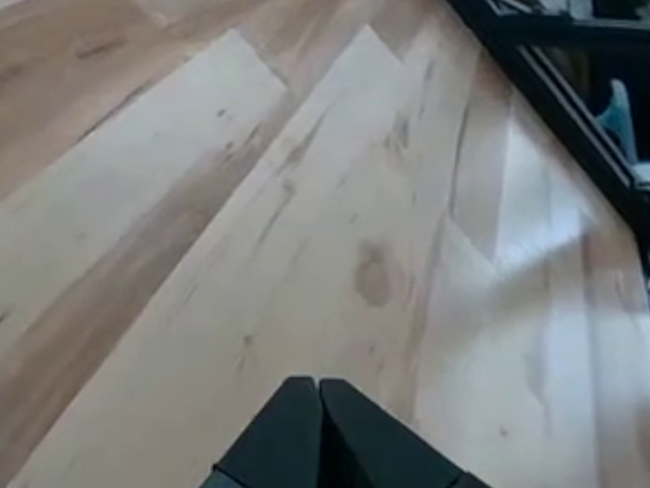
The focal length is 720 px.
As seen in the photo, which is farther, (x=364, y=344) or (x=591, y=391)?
(x=591, y=391)

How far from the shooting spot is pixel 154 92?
242 millimetres

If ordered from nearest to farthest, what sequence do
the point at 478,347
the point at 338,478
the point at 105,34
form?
the point at 338,478
the point at 105,34
the point at 478,347

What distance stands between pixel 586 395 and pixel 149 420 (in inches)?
11.24

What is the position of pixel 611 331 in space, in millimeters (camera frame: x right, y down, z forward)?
(182, 57, 475)

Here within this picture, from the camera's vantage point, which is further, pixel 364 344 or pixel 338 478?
pixel 364 344

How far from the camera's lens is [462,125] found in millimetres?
476

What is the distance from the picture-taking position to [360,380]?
9.61 inches

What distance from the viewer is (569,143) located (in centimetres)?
65.8

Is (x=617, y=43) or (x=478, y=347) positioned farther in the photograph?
(x=617, y=43)

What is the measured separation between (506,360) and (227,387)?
0.591 feet

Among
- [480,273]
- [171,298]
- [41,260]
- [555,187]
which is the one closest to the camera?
[41,260]

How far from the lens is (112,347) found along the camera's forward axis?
6.80 inches

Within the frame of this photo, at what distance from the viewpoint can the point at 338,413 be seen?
91 mm

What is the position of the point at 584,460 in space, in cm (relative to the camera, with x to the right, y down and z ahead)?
(12.2, 10.2, 34.4)

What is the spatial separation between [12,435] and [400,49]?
37.4cm

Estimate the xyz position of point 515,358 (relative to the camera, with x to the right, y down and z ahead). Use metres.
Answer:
(0.090, 0.055, 0.347)

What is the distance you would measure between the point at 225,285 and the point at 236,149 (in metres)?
0.06

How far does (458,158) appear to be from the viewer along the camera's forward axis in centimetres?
43.5

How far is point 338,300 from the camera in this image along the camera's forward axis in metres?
0.26

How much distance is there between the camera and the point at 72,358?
0.16 meters

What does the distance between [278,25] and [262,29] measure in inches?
0.64

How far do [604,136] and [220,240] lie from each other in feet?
1.79
